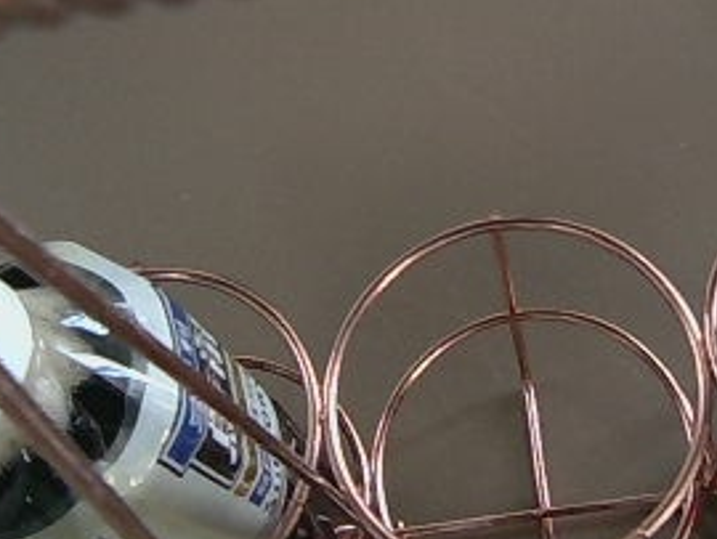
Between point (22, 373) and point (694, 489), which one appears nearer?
point (22, 373)

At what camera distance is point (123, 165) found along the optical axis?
465mm

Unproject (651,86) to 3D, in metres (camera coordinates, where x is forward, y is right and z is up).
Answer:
(0.437, 0.106, 0.066)

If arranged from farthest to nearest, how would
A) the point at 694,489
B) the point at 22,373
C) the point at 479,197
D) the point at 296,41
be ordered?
the point at 296,41 > the point at 479,197 > the point at 694,489 > the point at 22,373

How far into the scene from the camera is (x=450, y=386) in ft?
1.318

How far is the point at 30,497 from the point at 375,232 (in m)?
0.216

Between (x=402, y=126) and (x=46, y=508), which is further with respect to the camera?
(x=402, y=126)

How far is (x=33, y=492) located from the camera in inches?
9.19

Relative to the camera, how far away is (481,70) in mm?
455

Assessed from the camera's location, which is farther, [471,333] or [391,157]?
[391,157]

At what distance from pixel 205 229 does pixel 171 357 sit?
0.745ft

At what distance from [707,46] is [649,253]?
0.089m

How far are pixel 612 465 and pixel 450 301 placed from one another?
0.077 metres

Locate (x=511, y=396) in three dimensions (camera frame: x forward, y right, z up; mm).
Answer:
(396, 49, -41)

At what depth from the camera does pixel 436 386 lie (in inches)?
15.86

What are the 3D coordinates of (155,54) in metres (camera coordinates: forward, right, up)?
(0.487, -0.078, 0.084)

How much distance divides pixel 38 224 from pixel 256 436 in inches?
9.17

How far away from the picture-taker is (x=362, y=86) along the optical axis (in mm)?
462

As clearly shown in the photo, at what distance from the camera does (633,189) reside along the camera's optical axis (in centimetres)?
42.0

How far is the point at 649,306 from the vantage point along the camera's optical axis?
40.0cm

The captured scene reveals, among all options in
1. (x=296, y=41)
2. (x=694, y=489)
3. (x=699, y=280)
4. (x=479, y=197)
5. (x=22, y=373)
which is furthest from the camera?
(x=296, y=41)

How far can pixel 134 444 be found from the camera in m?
0.239

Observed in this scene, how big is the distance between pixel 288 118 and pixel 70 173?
82 millimetres
